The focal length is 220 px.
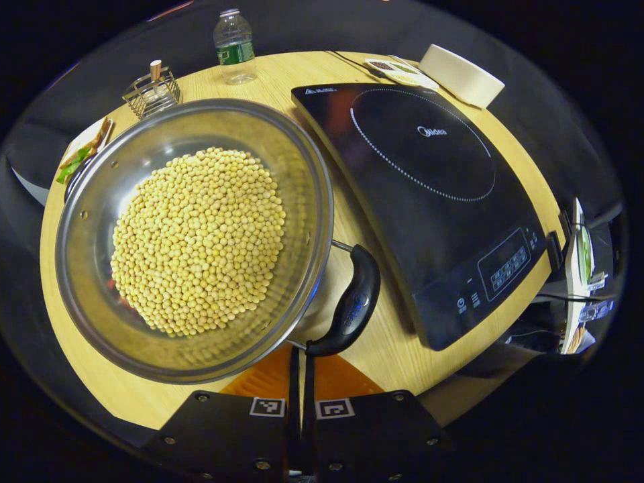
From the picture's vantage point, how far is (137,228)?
0.15 m

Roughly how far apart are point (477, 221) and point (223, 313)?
9.63 inches

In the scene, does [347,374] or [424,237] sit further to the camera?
[424,237]

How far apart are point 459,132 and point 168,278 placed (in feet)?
1.25

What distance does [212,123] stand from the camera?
0.515 ft

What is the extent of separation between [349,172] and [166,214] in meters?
0.17

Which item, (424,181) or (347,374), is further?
(424,181)

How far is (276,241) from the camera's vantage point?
0.17 m

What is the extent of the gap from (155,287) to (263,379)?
0.14 metres

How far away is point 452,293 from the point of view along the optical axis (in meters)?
0.14

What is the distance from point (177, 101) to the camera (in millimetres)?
219

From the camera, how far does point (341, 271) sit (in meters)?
0.18

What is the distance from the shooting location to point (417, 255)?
0.15 meters

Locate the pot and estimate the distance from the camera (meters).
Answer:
[194,238], 0.160 meters

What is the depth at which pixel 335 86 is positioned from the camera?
20.6cm

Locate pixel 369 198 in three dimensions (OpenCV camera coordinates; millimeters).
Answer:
(38, -37, 160)

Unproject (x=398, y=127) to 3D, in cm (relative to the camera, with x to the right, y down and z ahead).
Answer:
(8.7, -14.0, 19.1)
